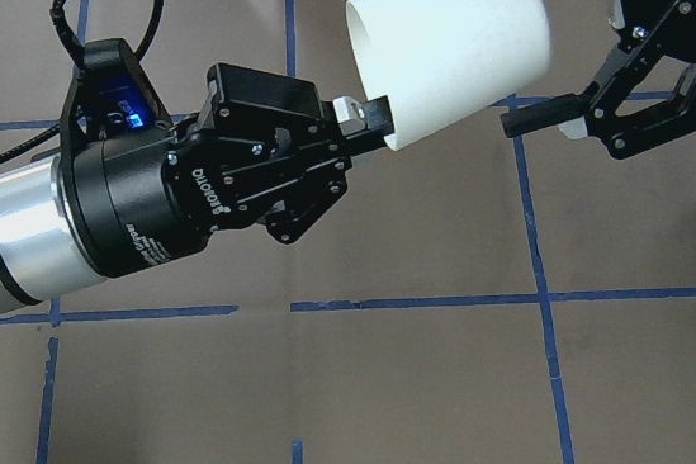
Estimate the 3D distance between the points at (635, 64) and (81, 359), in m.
0.60
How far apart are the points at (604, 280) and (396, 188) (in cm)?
23.0
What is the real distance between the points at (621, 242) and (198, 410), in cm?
45.8
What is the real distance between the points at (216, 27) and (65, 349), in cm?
42.9
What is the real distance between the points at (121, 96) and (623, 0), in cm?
27.2
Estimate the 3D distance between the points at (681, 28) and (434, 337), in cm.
48.8
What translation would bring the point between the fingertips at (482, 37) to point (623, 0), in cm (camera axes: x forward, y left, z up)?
-2.4, -5.9, 0.9
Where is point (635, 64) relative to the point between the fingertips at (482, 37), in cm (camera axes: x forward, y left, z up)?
-2.0, -6.6, -1.9
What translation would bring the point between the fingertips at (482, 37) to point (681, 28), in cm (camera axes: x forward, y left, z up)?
-3.1, -8.2, -0.6
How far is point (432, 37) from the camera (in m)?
0.40
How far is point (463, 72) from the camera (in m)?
0.41
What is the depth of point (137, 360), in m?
0.87
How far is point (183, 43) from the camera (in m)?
1.03
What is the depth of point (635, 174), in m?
0.92
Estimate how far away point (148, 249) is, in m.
0.47
